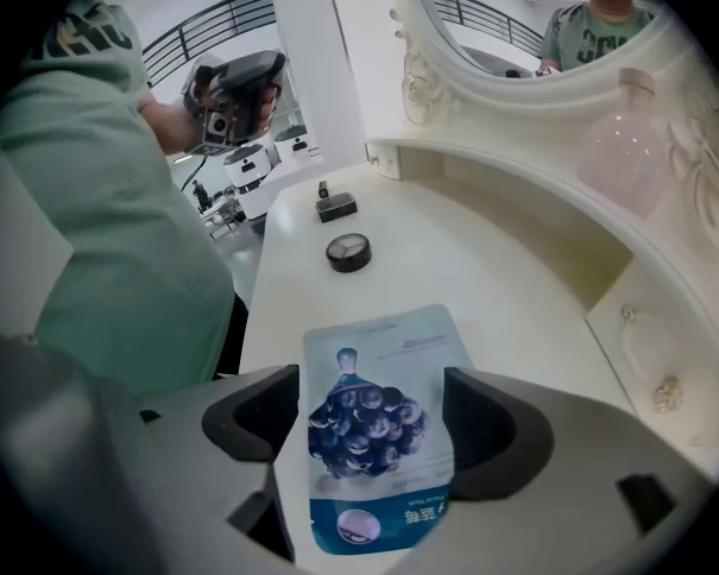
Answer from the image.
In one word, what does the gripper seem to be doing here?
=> Grasping
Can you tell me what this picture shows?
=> A gripper reaches over a white dressing table towards a blue sachet printed with blueberries, while a person in a green shirt stands to the left holding another gripper device.
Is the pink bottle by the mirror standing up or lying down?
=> The pink bottle is standing upright.
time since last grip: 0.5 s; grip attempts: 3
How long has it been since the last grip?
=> 0.5 seconds
Give me the range from the camera to the blue face-mask sachet located at column 380, row 398. Give it in mm.
=> 114 mm
